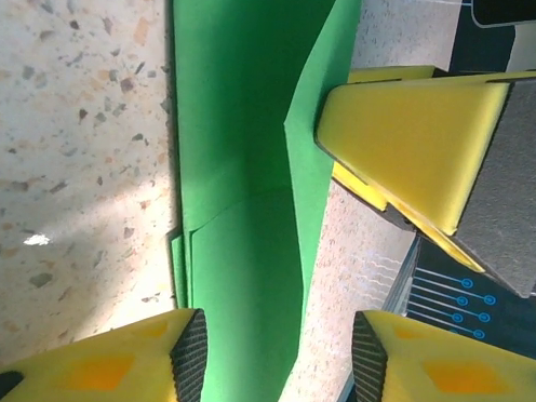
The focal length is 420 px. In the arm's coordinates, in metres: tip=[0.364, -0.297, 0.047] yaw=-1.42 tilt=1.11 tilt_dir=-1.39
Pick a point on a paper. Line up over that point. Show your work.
Paper: at (236, 133)
Going straight down, the gripper lands at: (156, 282)
Error right in the picture ≈ 0.031 m
Error up in the picture ≈ 0.032 m
Picture right, in the arm's axes = (cos(yaw), sin(yaw)) = (cos(-1.42), sin(-1.42)) = (0.150, -0.989)
Picture up, in the arm's axes = (-sin(yaw), cos(yaw)) = (0.989, 0.150)
Move = error right × picture right + error up × picture up = 0.031 × (0.150, -0.989) + 0.032 × (0.989, 0.150) = (0.036, -0.026) m
Goal = tip + move = (0.364, -0.297) + (0.036, -0.026) = (0.400, -0.323) m
Distance to move = √(0.036² + (-0.026)²) = 0.044 m
Already lined up (within 0.02 m)? 0.044 ≥ 0.02, so no
